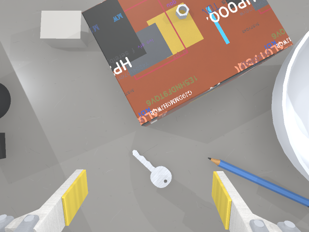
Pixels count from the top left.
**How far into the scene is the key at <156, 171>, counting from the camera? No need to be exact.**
9 in

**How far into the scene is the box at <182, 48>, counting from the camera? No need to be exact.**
6 in

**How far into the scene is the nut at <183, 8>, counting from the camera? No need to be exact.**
6 in

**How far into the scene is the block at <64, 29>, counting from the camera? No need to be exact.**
8 in

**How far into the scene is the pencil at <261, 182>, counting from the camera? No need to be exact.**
9 in

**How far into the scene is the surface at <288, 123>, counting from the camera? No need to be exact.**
9 in

